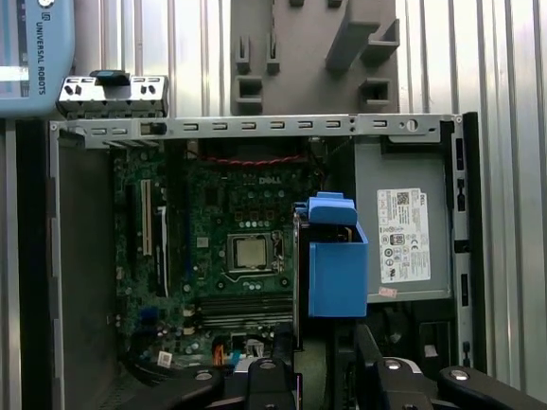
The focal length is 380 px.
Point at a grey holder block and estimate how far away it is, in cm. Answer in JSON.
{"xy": [361, 22], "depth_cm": 32.7}
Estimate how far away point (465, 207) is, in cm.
30.7
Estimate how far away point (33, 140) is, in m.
0.275
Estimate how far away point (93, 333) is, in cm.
37.1
